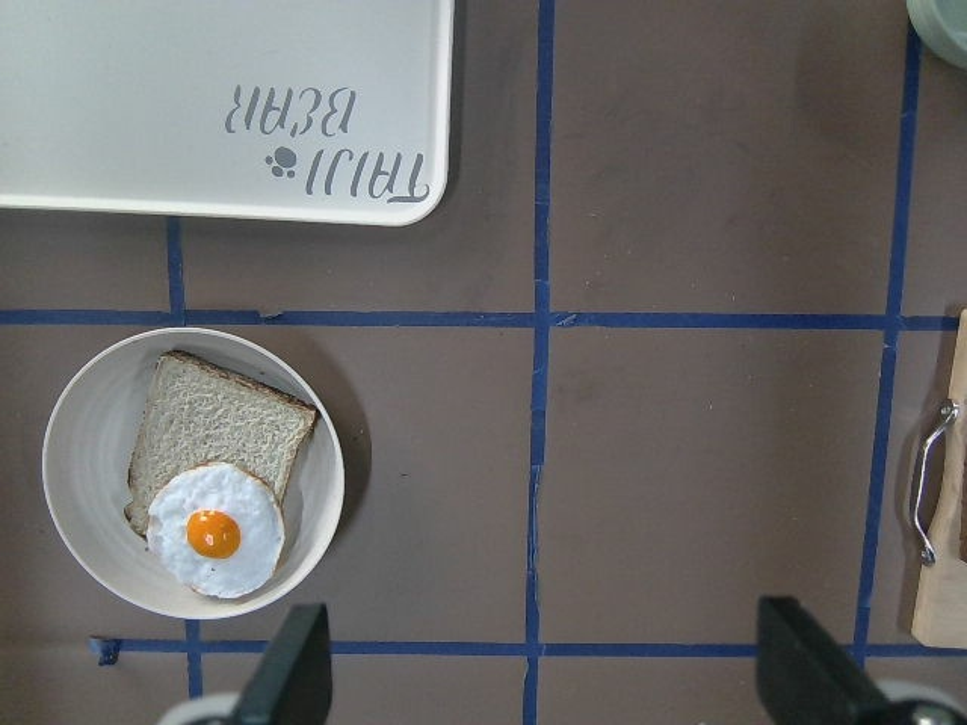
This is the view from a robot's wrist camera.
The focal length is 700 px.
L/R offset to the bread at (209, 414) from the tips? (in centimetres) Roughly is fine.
20 left

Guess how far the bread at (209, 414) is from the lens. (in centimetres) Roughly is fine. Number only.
46

